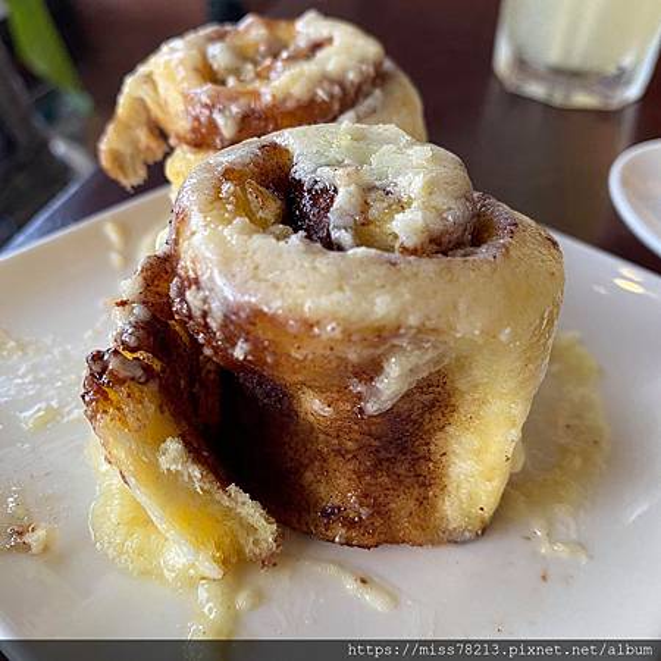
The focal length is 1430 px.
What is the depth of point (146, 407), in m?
0.26
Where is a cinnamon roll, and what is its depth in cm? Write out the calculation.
Pixel: (365, 329)
Edges: (279, 132), (456, 538)
Size in pixels = √((456 − 279)² + (538 − 132)²) = 443 px
Real size ≈ 8.0 cm
Distance = focal length × real size ÷ size in pixels = 1430 × 8.0 ÷ 443 = 25.8 cm
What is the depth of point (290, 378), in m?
0.25
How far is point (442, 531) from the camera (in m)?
0.28
